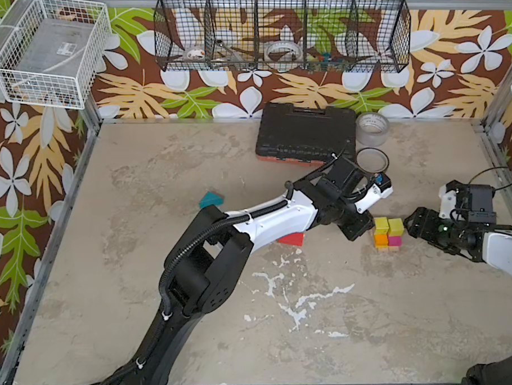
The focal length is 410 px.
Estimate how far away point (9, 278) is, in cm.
86.6
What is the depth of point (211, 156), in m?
1.15
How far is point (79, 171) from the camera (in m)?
1.17
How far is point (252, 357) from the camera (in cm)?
82.4
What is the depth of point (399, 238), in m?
0.94
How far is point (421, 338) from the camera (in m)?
0.85
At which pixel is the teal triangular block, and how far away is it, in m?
(209, 198), 1.036 m
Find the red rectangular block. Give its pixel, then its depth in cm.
(296, 239), 98.6 cm
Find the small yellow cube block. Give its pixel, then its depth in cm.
(396, 229), 92.8 cm
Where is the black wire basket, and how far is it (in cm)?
(224, 24), 99.1 cm
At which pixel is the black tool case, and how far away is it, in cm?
(289, 133), 114.9 cm
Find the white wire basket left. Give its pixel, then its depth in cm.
(50, 51), 87.4 cm
